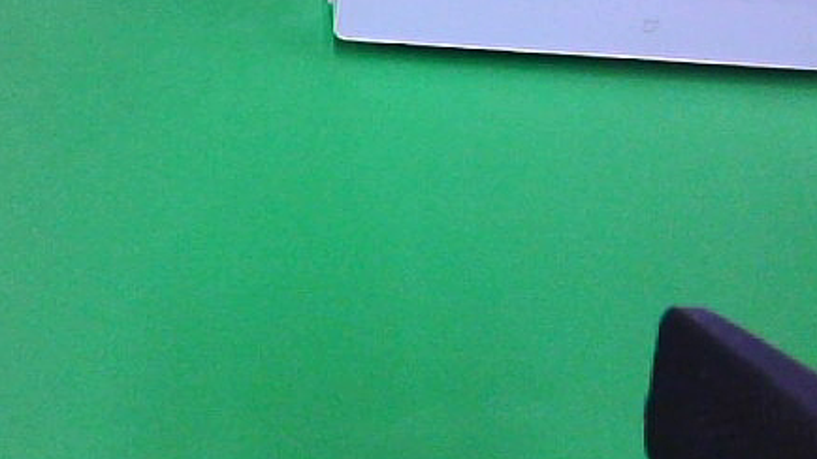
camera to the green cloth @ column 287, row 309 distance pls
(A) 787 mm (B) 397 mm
(B)
